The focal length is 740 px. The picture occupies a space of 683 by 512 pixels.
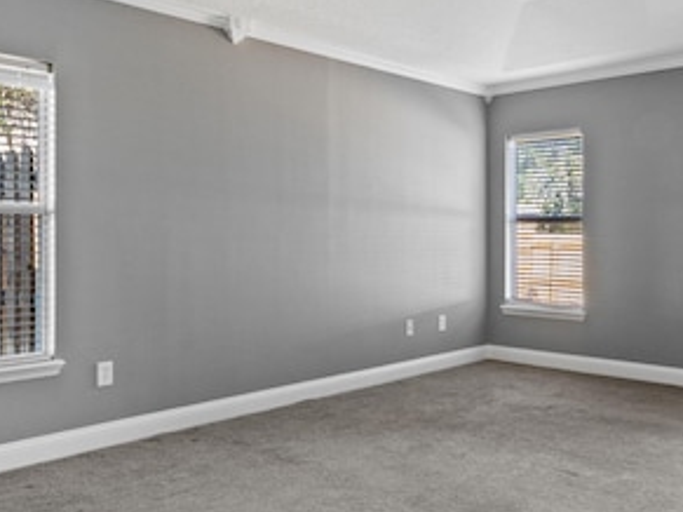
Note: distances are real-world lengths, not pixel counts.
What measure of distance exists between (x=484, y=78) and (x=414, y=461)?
3.61 m

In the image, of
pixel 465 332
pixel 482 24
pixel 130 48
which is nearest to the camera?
pixel 130 48

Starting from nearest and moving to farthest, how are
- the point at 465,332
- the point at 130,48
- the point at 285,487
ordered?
the point at 285,487, the point at 130,48, the point at 465,332

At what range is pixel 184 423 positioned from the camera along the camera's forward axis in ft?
14.8

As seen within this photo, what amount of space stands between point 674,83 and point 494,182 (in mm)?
1801

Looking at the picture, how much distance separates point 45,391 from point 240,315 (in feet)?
4.03

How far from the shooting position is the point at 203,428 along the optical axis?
4.51m

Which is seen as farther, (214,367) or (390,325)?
(390,325)

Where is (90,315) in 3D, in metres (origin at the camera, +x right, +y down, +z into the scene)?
(-1.33, 0.32, 4.16)

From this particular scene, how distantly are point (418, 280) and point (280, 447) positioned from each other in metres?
2.31

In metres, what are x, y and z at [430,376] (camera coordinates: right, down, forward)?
(0.73, 0.96, 5.88)

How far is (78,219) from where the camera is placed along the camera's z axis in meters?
4.10

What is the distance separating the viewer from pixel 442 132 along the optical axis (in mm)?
6174

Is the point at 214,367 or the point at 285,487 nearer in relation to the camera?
the point at 285,487

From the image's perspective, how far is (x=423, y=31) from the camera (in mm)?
5036

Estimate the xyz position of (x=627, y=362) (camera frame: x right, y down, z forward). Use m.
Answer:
(2.27, 0.84, 5.66)

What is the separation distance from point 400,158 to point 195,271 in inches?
79.3

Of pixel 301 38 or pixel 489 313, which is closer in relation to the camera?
pixel 301 38

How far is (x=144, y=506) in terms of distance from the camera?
10.8 feet

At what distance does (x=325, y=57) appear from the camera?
17.2 feet

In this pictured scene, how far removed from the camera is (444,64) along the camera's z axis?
5746 millimetres

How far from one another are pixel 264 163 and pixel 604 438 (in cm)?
270

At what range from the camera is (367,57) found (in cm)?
546
